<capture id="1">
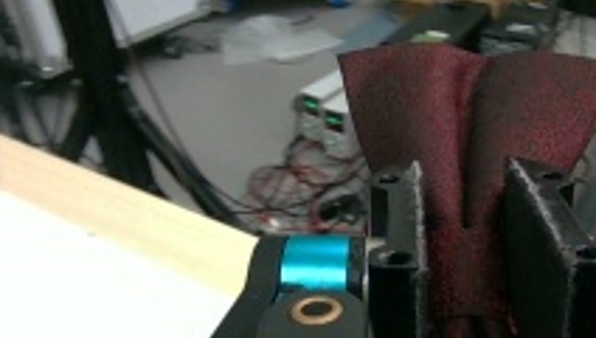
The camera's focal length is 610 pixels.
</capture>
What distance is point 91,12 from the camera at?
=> 1.29 meters.
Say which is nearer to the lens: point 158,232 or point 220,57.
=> Point 158,232.
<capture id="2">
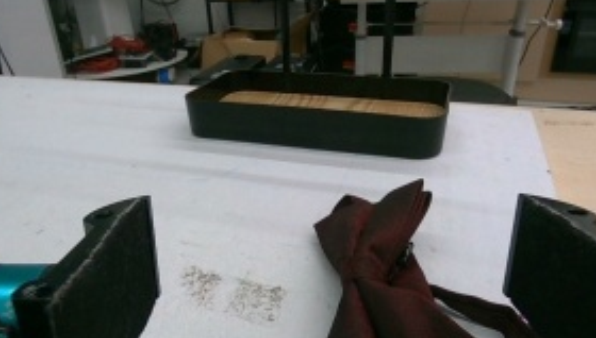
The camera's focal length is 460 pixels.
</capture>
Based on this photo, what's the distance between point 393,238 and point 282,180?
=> 0.12 meters.
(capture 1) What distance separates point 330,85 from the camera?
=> 1.81 meters.
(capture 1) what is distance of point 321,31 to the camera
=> 2.58 meters.
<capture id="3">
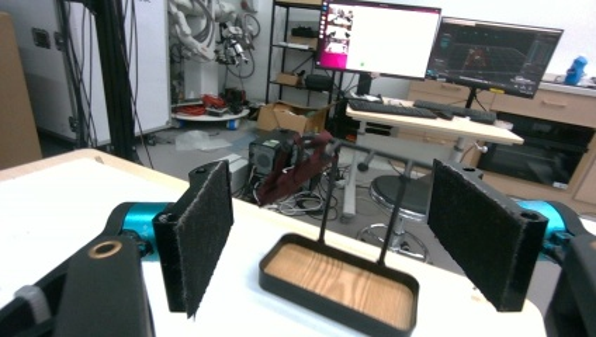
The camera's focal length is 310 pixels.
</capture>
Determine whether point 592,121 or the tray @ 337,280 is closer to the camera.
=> The tray @ 337,280.
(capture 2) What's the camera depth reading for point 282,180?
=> 0.30 meters.
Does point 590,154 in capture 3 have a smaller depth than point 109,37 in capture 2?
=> Yes.
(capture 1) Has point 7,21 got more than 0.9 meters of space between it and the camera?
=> Yes.
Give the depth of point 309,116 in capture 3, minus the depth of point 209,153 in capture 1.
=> 0.87 meters.
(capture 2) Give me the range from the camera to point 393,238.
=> 0.20 meters.
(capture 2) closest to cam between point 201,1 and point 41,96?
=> Point 41,96.
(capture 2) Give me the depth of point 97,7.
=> 3.00 meters.
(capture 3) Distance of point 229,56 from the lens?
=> 3.03 meters.
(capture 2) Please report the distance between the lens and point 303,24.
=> 2.85 meters.
